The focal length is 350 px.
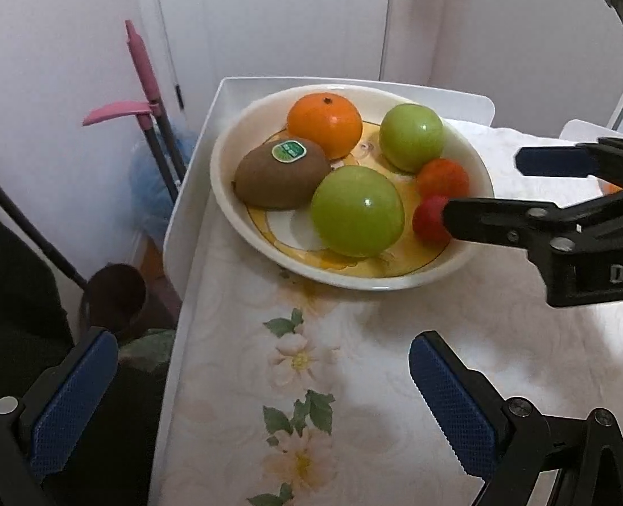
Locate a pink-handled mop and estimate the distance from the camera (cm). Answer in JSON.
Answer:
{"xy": [143, 78], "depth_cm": 35.2}

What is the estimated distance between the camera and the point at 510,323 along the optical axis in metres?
0.203

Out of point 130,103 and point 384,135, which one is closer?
point 384,135

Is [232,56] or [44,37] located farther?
[232,56]

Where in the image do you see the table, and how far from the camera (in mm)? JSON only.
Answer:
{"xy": [382, 396], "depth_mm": 177}

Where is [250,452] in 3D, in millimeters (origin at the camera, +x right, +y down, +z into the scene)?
(-28, 101, 154)

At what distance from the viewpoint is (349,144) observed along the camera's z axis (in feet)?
0.814

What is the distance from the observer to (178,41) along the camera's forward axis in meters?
0.977

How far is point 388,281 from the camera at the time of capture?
177 mm

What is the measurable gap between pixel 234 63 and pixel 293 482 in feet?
4.051

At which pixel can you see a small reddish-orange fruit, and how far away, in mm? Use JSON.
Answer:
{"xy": [441, 177], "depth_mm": 223}

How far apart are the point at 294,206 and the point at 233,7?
1030 millimetres

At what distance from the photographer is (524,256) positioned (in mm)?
233

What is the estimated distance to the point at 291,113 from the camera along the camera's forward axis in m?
0.243

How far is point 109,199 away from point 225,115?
763 millimetres

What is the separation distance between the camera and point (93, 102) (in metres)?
0.708

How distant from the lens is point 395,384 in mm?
181

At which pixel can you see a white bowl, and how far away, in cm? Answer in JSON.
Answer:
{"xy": [225, 191], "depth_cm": 20.6}

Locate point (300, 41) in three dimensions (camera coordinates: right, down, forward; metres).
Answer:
(-0.019, -0.701, 1.018)

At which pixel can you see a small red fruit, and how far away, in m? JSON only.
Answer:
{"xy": [427, 220], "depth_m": 0.210}

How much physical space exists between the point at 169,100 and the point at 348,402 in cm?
131.4

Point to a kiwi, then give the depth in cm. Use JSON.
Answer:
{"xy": [282, 174], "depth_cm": 20.9}
